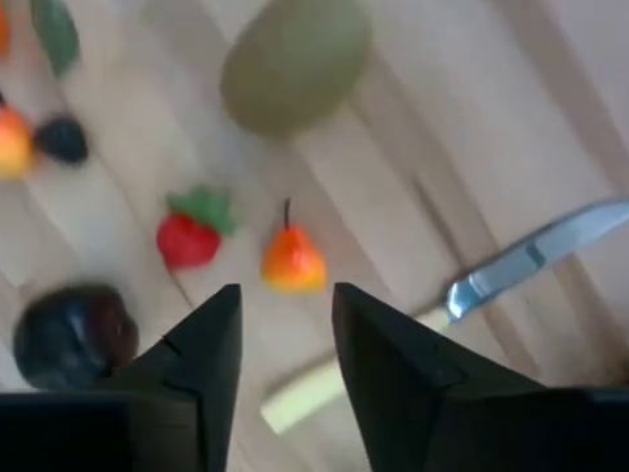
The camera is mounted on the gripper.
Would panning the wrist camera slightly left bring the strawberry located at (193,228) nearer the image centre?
Yes.
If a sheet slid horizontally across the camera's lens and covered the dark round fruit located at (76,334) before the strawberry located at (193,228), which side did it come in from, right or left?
Left.
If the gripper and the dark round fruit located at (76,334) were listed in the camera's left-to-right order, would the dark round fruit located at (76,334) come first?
Yes.
